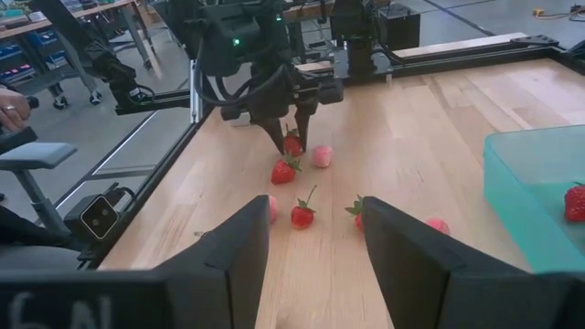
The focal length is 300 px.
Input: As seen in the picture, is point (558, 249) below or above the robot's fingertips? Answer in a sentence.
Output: Point (558, 249) appears below the robot's fingertips in the picture.
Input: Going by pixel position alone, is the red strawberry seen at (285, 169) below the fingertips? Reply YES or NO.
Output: NO.
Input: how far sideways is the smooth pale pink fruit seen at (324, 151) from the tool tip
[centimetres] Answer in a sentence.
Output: The arm's lateral step to align the jaws with the smooth pale pink fruit seen at (324, 151) is 3.5 centimetres to the right.
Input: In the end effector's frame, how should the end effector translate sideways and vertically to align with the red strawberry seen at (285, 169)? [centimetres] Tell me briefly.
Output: You'd move 2.0 centimetres to the left and 9.7 centimetres down.
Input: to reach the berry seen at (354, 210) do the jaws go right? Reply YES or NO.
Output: YES.
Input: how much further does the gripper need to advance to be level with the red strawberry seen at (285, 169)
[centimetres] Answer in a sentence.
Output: Ignoring sideways offset, the red strawberry seen at (285, 169) is ahead of the fingertips along the approach axis by 28.9 centimetres.
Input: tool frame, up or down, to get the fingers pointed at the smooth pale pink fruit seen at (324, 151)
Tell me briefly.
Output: It's down in the gripper's frame.
